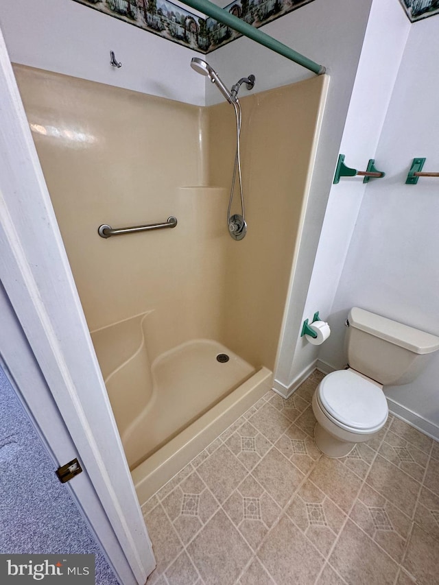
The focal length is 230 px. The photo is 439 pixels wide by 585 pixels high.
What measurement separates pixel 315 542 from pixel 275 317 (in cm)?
104

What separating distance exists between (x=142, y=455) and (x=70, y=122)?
1675 mm

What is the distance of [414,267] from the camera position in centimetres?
126

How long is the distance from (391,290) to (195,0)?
1502 millimetres

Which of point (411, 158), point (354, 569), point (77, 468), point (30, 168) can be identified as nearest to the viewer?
point (30, 168)

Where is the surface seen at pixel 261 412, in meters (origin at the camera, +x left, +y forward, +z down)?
(-0.28, 1.55, 0.79)

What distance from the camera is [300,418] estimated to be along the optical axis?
4.98ft

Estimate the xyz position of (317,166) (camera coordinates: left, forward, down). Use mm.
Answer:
(-448, 1074, -575)

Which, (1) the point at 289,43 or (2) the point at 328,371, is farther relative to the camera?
(2) the point at 328,371

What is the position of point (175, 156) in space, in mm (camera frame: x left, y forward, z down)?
(275, 1459, -849)

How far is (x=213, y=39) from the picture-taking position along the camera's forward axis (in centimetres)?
133

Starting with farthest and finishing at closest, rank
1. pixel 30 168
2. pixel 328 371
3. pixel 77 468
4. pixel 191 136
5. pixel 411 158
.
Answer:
pixel 328 371 > pixel 191 136 > pixel 411 158 > pixel 77 468 > pixel 30 168

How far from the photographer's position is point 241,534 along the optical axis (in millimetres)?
1030

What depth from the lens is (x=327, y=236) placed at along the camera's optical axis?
1218 millimetres

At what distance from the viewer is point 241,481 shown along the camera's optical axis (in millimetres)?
1209

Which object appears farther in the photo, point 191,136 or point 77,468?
point 191,136

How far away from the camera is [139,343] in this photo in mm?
1396

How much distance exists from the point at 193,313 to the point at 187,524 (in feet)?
4.05

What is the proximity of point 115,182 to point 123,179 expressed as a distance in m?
0.05

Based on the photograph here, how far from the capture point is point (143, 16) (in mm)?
1152

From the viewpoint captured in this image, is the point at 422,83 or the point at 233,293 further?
the point at 233,293

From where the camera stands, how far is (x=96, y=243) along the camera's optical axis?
4.35 feet

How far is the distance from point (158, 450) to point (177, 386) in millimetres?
472
